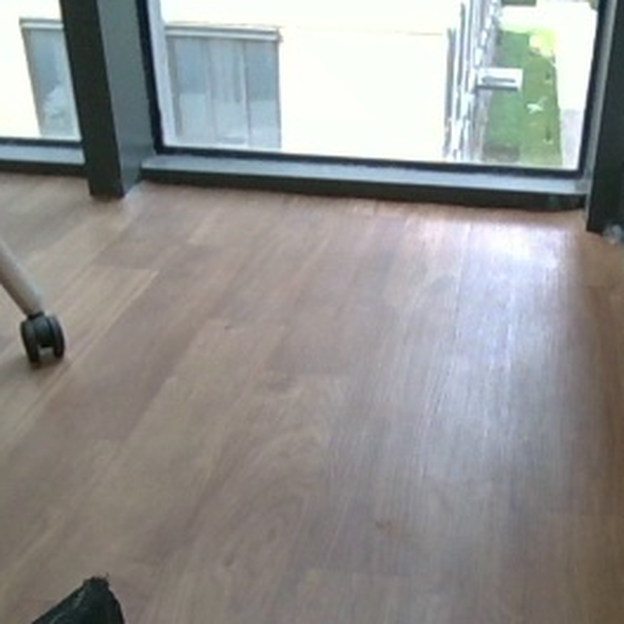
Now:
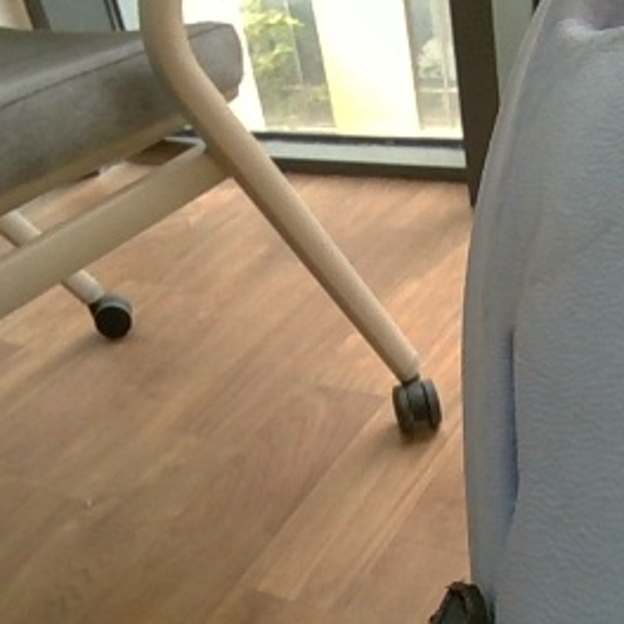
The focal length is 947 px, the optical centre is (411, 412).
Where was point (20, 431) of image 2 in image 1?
out of view
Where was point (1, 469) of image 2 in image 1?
out of view
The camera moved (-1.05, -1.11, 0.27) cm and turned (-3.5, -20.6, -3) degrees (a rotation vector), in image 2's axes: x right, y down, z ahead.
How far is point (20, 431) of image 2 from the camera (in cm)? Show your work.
Match in image 1: out of view, so can't triangulate
Estimated depth ≈ 112.7 cm
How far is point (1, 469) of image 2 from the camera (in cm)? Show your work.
Match in image 1: out of view, so can't triangulate
Estimated depth ≈ 106.6 cm
